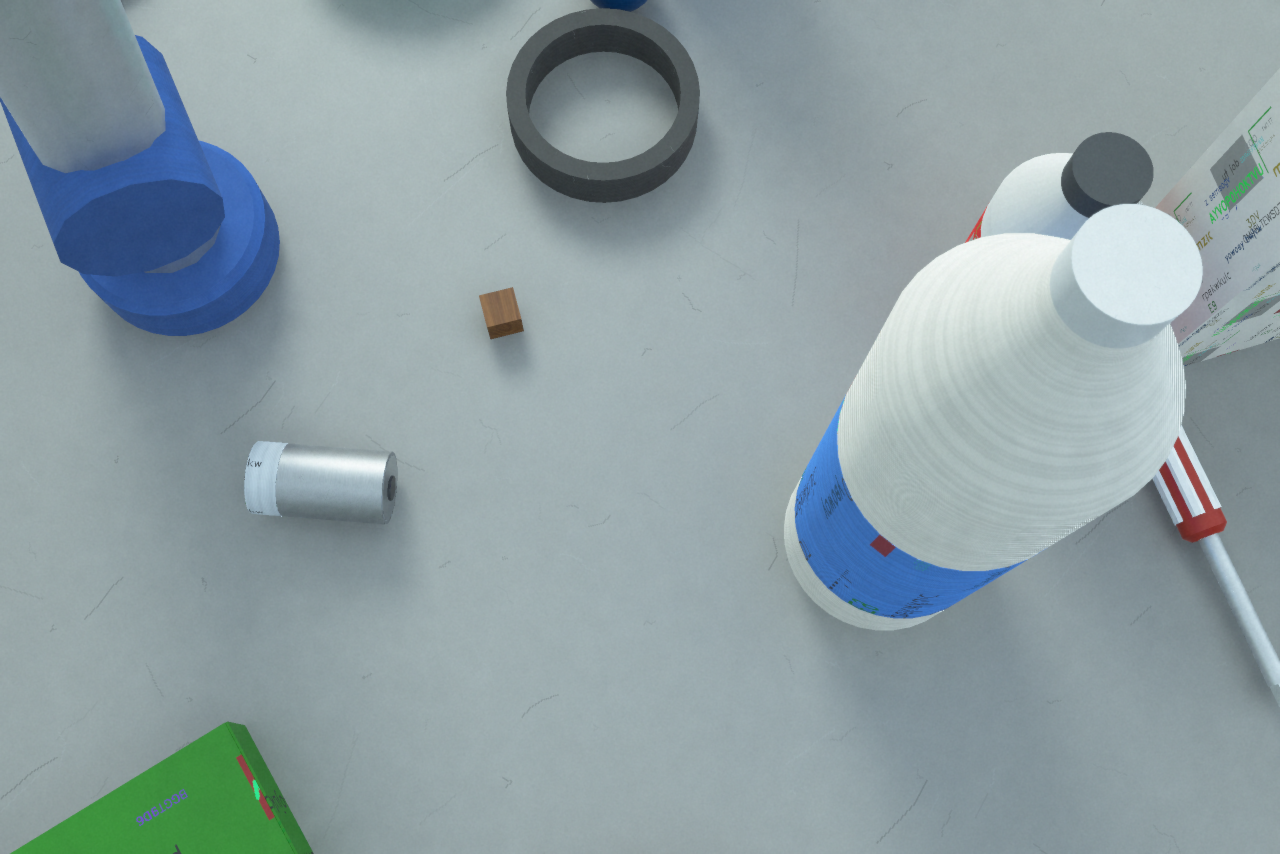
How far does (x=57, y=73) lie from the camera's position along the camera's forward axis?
43.9 cm

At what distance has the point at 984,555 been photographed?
0.406 meters

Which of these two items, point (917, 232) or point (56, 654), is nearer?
point (56, 654)

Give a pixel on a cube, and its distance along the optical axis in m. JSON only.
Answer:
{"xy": [501, 313], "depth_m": 0.605}

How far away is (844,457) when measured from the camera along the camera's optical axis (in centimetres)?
43.4

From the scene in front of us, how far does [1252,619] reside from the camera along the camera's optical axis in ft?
1.869

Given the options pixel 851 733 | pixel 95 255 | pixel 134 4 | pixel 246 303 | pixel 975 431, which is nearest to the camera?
pixel 975 431

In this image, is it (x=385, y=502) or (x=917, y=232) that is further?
(x=917, y=232)

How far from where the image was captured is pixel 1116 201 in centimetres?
47.1

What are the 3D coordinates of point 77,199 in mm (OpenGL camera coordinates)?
(-216, 87, -496)

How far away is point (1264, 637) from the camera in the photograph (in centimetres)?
56.8

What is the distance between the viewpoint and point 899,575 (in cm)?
46.4

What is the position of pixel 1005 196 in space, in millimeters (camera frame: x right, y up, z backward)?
(147, 92, -517)

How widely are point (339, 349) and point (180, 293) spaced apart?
76mm

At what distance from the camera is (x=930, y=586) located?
467 mm

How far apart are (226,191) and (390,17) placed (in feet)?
0.452

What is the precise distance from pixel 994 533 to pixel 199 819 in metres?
0.348

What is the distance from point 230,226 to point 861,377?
330mm

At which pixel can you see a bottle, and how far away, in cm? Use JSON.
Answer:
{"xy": [996, 415], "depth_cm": 33.8}
